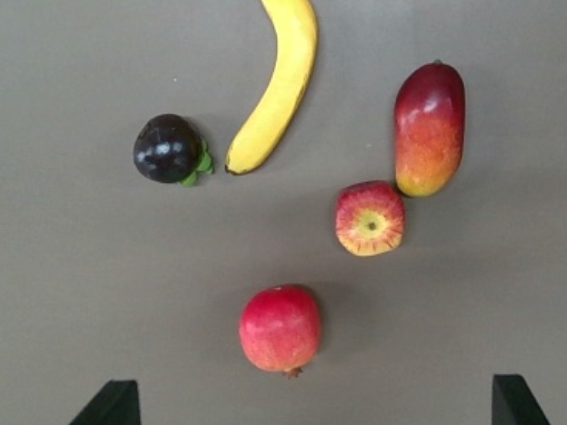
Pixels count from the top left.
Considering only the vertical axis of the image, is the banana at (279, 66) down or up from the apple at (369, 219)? Up
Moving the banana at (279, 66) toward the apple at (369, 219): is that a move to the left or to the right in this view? Right
